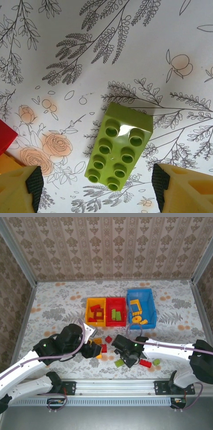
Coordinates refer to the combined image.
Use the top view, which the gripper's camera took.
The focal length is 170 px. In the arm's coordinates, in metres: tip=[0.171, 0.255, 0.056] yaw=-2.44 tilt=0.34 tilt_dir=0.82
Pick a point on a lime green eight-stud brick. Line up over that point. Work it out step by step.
Lime green eight-stud brick: pixel (119, 146)
Spot straight below the gripper: (108, 146)
Offset right in the picture ≈ 0.006 m
Offset up in the picture ≈ 0.000 m
Picture right, in the arm's axes = (cos(yaw), sin(yaw)) = (cos(-2.44), sin(-2.44)) = (-0.764, -0.645)
Picture up, in the arm's axes = (-sin(yaw), cos(yaw)) = (0.645, -0.764)
Move = offset right * picture right + offset up * picture up = 0.006 * (-0.764, -0.645) + 0.000 * (0.645, -0.764) = (-0.005, -0.004) m
Goal = tip + move = (0.171, 0.255) + (-0.005, -0.004) = (0.166, 0.251) m
Distance to move = sqrt((-0.005)^2 + (-0.004)^2) = 0.006 m
Lined up to begin with (within 0.02 m)? 0.006 < 0.02, so yes
